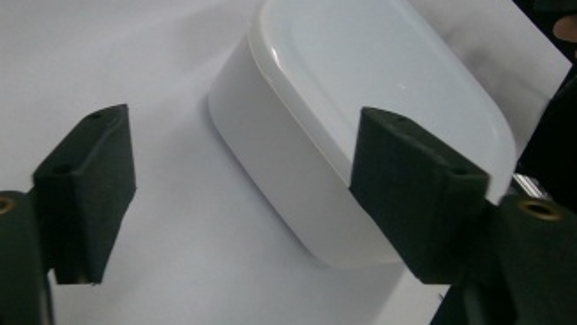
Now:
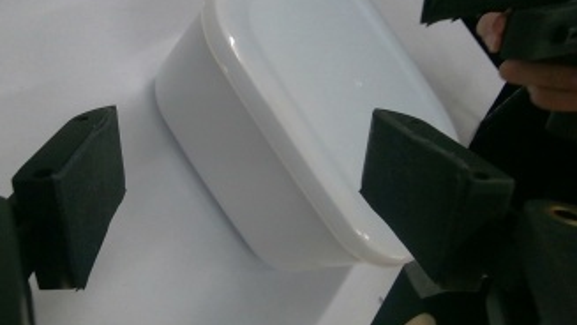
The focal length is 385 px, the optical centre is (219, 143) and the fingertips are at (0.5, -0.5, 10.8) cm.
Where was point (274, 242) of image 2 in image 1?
[327, 241]
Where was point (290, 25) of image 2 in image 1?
[330, 35]
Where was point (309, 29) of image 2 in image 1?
[349, 37]
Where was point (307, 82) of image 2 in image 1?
[349, 88]
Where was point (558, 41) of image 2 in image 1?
out of view
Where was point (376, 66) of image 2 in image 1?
[420, 68]
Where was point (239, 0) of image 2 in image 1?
[282, 17]
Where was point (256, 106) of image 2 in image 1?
[302, 113]
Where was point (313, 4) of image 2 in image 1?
[352, 13]
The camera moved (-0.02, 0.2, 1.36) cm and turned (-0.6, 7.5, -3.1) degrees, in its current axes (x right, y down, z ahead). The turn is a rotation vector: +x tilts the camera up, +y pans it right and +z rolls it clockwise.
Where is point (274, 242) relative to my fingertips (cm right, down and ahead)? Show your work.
Same point in image 1: (327, 241)
Lens distortion: small
With the camera's turn undone = (327, 241) rotated by (0.6, -7.5, 3.1) degrees = (269, 238)
Parallax in x = 269 - 274 = -5 px, too small to triangulate
Depth by eye ≈ 16.2 cm
Right of the camera = (x - centre x) · depth / focal length = (274 - 219) · 16.2 / 385 = 2.3 cm
Down from the camera = (y - centre y) · depth / focal length = (242 - 143) · 16.2 / 385 = 4.2 cm
From the fingertips = (right, down, depth) - fingertips = (2.3, 4.2, 16.2) - (0.5, -0.5, 10.8) = (1.8, 4.7, 5.4) cm
If I closed now, would that point be between the fingertips? no
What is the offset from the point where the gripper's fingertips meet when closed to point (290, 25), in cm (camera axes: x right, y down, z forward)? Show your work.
Same point in image 1: (330, 35)
Lens distortion: small
With the camera's turn undone = (330, 35) rotated by (0.6, -7.5, 3.1) degrees = (283, 39)
Parallax in y = 39 - 25 = 14 px
Pixels from centre = 39 - 143 = -104 px
Depth = (focal length · move down - pixels from centre · move ahead) / parallax = (385 · 0.2 - (-104) · 1.36) / 14 = (77 - (-141.44)) / 14 = 218.44 / 14 = 15.6 cm
Right of the camera = (x - centre x) · depth / focal length = (290 - 219) · 15.6 / 385 = 2.9 cm
Down from the camera = (y - centre y) · depth / focal length = (25 - 143) · 15.6 / 385 = -4.8 cm
From the fingertips = (right, down, depth) - fingertips = (2.9, -4.8, 15.6) - (0.5, -0.5, 10.8) = (2.4, -4.3, 4.8) cm
If I closed now, would that point be between the fingertips? no
